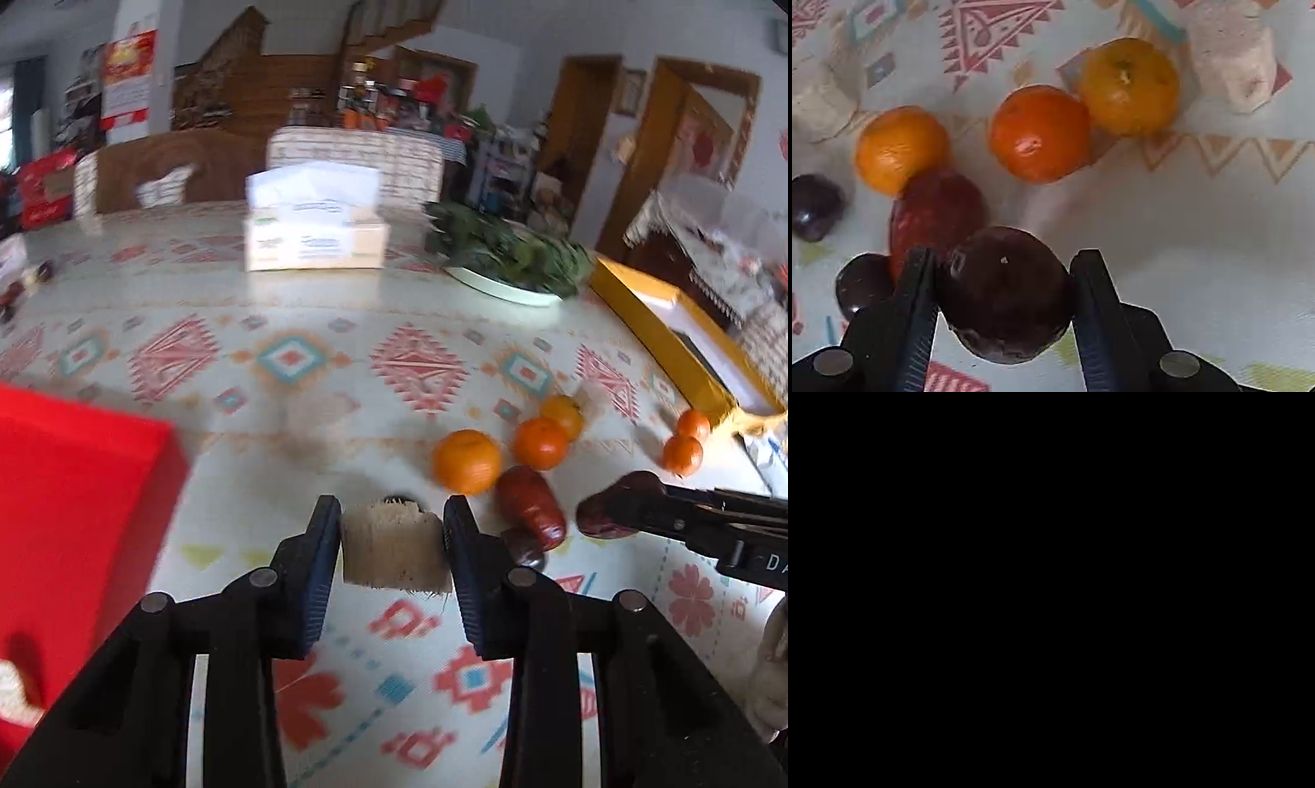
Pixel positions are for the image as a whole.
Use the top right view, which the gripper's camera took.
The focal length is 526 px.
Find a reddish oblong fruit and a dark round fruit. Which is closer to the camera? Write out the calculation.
Reddish oblong fruit: at (939, 212), depth ≈ 16.2 cm
Dark round fruit: at (1007, 305), depth ≈ 10.3 cm
Compare the depths: 10.3 < 16.2
Answer: dark round fruit
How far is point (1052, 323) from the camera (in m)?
0.10
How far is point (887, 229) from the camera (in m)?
0.20
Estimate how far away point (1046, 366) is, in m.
0.14
